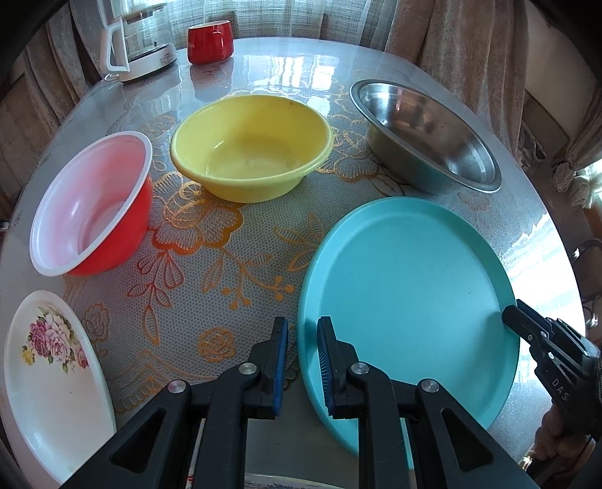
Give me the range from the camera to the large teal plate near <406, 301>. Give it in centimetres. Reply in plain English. It's about 14.9 centimeters away.
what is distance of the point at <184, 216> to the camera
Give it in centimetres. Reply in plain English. Estimated at 15.4 centimeters.
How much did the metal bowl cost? I can't tell from a photo.
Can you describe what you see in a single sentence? I see several bowls and plates, a red mug and a kettle set out on a table, with curtains behind them and black gripper jaws in the foreground.
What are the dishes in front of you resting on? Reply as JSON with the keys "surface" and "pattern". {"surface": "table", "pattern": "floral"}
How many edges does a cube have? Twelve edges.
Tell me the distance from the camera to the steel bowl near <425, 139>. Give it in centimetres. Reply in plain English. It's 22.3 centimeters away.
